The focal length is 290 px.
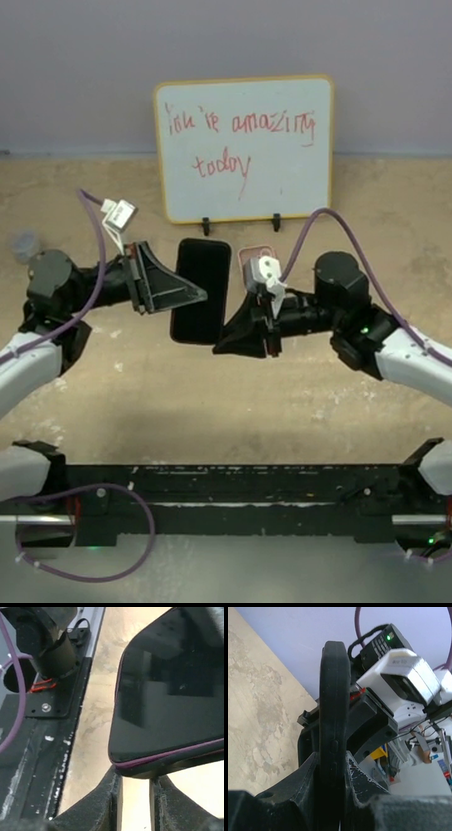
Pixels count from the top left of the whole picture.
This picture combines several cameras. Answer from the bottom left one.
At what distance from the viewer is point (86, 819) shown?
0.077 metres

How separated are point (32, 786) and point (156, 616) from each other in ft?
1.212

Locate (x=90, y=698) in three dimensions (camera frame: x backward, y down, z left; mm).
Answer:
(-456, -32, 32)

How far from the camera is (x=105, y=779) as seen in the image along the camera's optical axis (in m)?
0.119

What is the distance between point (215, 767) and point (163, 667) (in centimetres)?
26.6

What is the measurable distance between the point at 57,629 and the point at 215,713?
1.124 ft

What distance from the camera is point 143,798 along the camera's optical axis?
0.342 metres

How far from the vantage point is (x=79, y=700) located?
1.484 ft

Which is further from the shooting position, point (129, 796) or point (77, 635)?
point (77, 635)

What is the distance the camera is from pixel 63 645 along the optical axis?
1.437ft

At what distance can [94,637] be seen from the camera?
53.9 centimetres

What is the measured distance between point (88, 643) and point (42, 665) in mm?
109

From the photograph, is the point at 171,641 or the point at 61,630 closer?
the point at 171,641

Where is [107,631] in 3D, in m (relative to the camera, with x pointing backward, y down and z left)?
(-0.543, -0.159, 0.006)

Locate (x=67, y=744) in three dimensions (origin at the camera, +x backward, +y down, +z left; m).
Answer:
(-0.411, 0.036, 0.061)

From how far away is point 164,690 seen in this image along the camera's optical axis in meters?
0.109

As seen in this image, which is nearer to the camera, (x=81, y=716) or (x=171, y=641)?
(x=171, y=641)

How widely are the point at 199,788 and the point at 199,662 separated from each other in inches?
10.47

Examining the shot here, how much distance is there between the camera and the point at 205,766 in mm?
348

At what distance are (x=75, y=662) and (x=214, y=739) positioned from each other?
1.370ft

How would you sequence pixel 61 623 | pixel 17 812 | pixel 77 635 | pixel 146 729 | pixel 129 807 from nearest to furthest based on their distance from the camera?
pixel 146 729
pixel 129 807
pixel 17 812
pixel 61 623
pixel 77 635

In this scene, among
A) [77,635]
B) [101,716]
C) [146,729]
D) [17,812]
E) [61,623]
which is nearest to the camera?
[146,729]

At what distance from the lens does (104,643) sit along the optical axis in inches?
20.65
